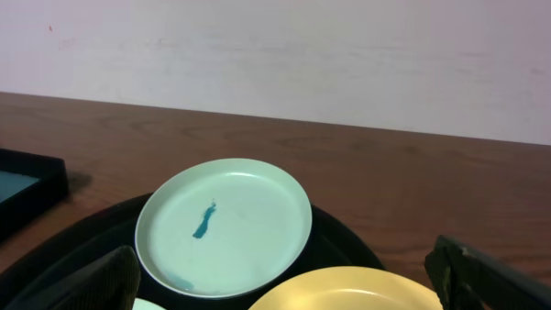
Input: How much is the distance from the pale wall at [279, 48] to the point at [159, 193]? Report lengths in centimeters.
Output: I get 36.1 centimeters.
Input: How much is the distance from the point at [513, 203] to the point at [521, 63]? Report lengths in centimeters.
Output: I get 26.1 centimeters.
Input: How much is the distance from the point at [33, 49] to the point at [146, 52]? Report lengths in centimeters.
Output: I get 29.8 centimeters.
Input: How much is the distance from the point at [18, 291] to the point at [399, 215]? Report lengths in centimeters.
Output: I get 40.2 centimeters.
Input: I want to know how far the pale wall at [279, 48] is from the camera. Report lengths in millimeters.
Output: Somewhere near 566 millimeters.
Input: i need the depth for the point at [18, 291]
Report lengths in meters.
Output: Around 0.266 meters.
